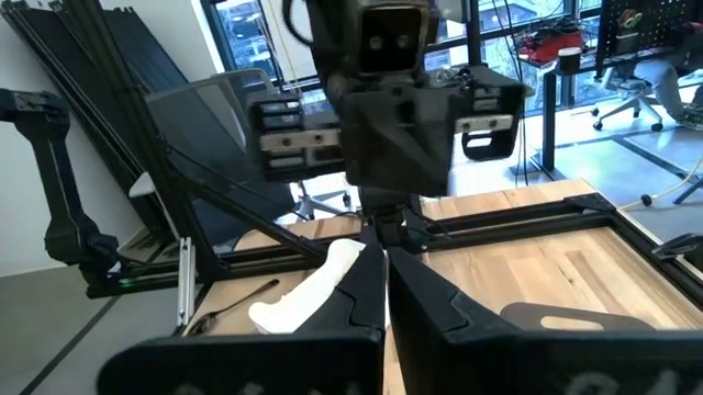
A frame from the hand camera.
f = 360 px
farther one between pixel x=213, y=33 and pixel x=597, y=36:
pixel x=213, y=33
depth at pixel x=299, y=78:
3.13 m
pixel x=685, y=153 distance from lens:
2.32 m
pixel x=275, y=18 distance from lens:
2.94 m
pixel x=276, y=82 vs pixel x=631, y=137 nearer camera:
pixel x=631, y=137
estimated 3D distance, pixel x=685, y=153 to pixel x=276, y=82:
3.12 m
